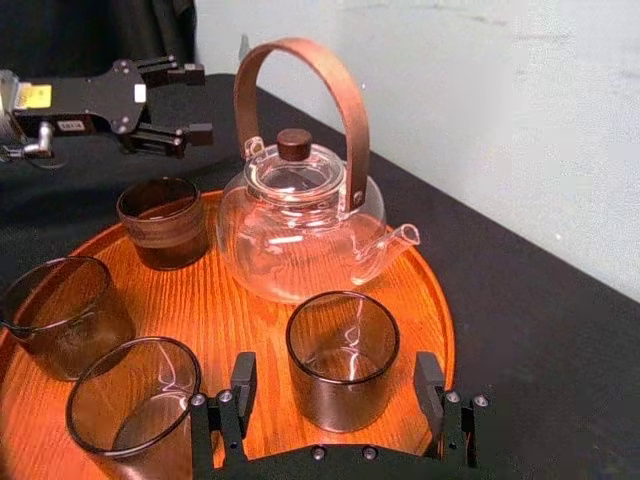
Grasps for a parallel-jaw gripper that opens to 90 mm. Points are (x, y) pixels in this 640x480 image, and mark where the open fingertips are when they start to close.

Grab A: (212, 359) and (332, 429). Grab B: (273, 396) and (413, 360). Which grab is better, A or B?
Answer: B

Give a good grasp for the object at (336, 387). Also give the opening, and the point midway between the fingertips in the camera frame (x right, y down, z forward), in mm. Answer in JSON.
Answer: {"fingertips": [[272, 357], [412, 365]], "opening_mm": 87, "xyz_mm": [12, 72, 244]}

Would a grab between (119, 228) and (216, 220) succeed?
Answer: Yes

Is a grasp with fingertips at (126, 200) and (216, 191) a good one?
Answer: No

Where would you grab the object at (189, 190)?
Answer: [[114, 238], [215, 212]]

